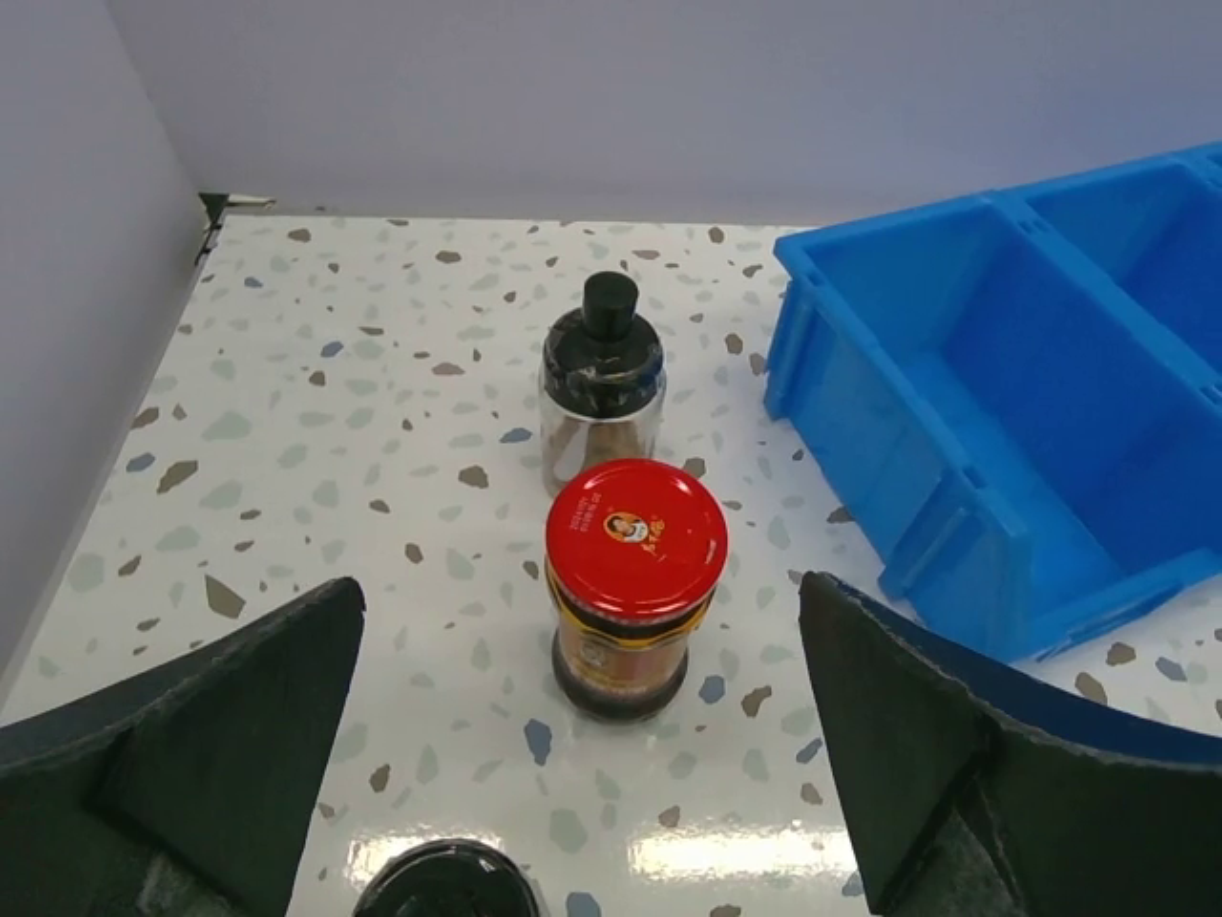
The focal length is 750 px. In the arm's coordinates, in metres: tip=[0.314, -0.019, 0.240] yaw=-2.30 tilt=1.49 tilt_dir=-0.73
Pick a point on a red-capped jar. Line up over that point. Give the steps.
Red-capped jar: pixel (634, 564)
Spot straight below the gripper: (581, 830)
Offset right in the picture ~ 0.017 m
Offset up in the picture ~ 0.058 m
Picture right, in the arm's axes = (cos(yaw), sin(yaw)) = (cos(-2.30), sin(-2.30)) = (-0.666, -0.746)
Picture up, in the arm's axes = (-sin(yaw), cos(yaw)) = (0.746, -0.666)
Move = offset right * picture right + offset up * picture up = 0.017 * (-0.666, -0.746) + 0.058 * (0.746, -0.666) = (0.032, -0.051) m
Target = tip + move = (0.314, -0.019) + (0.032, -0.051) = (0.346, -0.070) m
Distance to move = sqrt(0.032**2 + (-0.051)**2) = 0.060 m
Already lined up (within 0.02 m)? 0.060 >= 0.02, so no
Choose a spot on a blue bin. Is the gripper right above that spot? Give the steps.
Blue bin: pixel (995, 363)
Spot straight below the gripper: (581, 830)
Offset right in the picture ~ 0.253 m
Offset up in the picture ~ 0.261 m
Picture right, in the arm's axes = (cos(yaw), sin(yaw)) = (cos(-2.30), sin(-2.30)) = (-0.666, -0.746)
Picture up, in the arm's axes = (-sin(yaw), cos(yaw)) = (0.746, -0.666)
Move = offset right * picture right + offset up * picture up = 0.253 * (-0.666, -0.746) + 0.261 * (0.746, -0.666) = (0.026, -0.363) m
Target = tip + move = (0.314, -0.019) + (0.026, -0.363) = (0.340, -0.382) m
Distance to move = sqrt(0.026**2 + (-0.363)**2) = 0.364 m
Lined up (within 0.02 m)? 0.364 >= 0.02, so no
